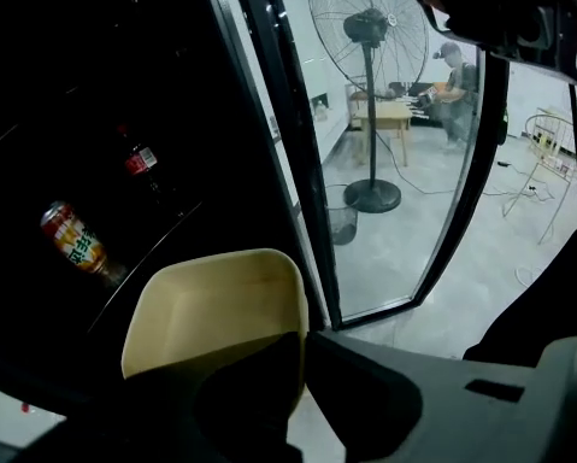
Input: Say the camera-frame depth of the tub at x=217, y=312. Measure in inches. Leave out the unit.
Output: 5.5
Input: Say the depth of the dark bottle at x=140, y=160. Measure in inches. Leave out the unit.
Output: 10.1
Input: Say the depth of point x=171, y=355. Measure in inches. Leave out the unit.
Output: 5.0
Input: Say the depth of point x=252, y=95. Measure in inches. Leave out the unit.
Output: 8.0
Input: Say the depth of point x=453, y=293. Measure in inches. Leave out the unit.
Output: 25.6
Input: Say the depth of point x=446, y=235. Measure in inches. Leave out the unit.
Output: 15.5
